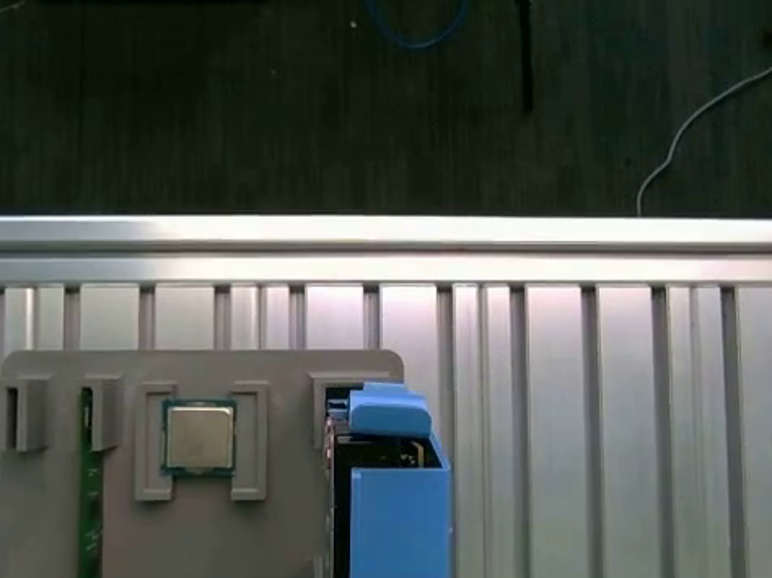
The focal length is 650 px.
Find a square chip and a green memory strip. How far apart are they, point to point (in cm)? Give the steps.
Square chip: pixel (197, 437), depth ≈ 31.5 cm
Green memory strip: pixel (88, 541), depth ≈ 30.7 cm
Offset across the image ≈ 7.1 cm
Depth offset = 31.5 − 30.7 = 0.8 cm
Distance = √(offset across the image² + depth offset²) = √(7.1² + 0.8²) = 7.1 cm
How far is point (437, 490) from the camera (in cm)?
12.3
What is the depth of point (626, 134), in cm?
120.2
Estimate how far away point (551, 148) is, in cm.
119.2
